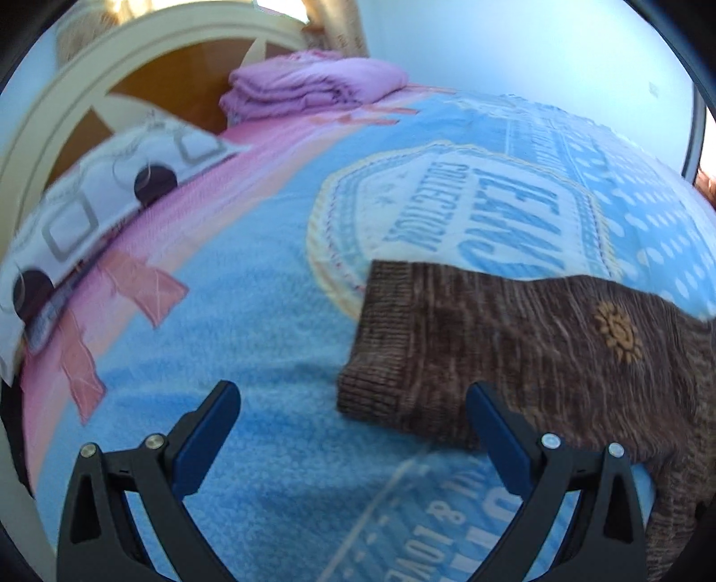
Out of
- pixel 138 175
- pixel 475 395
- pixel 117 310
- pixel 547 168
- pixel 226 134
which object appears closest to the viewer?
pixel 475 395

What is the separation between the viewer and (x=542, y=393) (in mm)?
112

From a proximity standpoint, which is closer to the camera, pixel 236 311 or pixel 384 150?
pixel 236 311

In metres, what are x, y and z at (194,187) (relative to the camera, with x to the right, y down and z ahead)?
(-0.248, -0.187, 0.356)

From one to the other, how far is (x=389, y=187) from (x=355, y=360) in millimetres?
206

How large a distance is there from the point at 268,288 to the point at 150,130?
0.45 m

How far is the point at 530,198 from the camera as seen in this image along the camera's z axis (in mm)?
231

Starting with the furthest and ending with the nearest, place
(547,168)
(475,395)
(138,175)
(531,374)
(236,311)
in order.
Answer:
(138,175) > (547,168) > (236,311) > (531,374) > (475,395)

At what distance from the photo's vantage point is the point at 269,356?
0.16m

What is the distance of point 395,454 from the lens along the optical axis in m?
0.12

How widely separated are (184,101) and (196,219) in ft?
2.08

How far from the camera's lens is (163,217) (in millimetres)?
310

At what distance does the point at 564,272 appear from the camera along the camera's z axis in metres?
0.17

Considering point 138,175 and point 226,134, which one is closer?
point 138,175

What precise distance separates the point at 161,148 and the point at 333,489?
51.9 centimetres

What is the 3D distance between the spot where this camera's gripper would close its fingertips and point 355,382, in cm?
0.5

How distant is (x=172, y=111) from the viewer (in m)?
0.52

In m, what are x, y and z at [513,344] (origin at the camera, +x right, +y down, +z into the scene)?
(0.092, 0.022, 0.133)

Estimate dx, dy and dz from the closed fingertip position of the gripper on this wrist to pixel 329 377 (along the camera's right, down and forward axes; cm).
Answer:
(-1.1, 0.5, 1.6)

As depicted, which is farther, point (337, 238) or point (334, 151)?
point (334, 151)

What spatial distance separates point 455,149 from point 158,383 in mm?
426

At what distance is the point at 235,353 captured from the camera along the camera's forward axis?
0.16 metres

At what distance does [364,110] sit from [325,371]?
60.0 cm

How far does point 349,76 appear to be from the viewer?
52.6cm

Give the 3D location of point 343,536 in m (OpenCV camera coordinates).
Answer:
(-0.003, 0.107, 0.093)

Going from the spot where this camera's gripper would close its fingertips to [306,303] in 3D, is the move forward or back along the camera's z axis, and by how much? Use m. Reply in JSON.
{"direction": "forward", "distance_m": 0.052}

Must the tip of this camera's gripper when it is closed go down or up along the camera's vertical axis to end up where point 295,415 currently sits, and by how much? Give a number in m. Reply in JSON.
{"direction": "down", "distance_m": 0.024}
